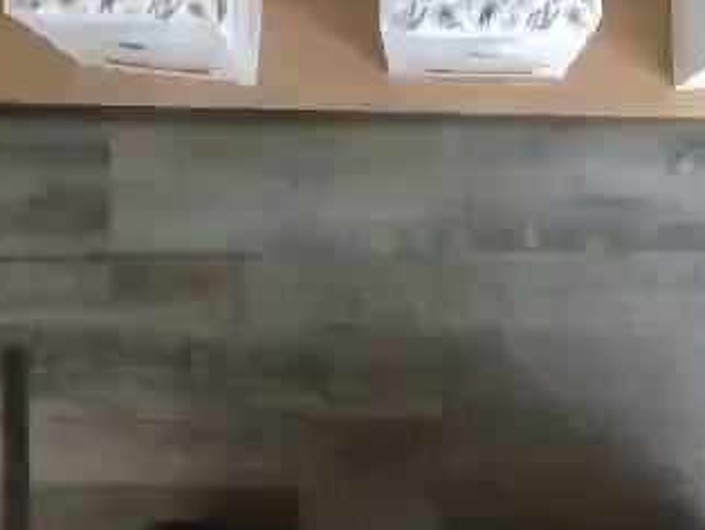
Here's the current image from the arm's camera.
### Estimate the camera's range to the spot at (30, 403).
Estimated at 101.7cm.

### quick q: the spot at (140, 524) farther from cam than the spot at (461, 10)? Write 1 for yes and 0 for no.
1

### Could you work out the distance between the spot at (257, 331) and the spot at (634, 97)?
It's about 32.2cm.

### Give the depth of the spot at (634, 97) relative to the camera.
Roughly 92.2cm from the viewpoint.

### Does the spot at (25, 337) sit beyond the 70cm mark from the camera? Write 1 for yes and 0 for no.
1

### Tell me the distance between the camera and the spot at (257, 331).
100.7cm.

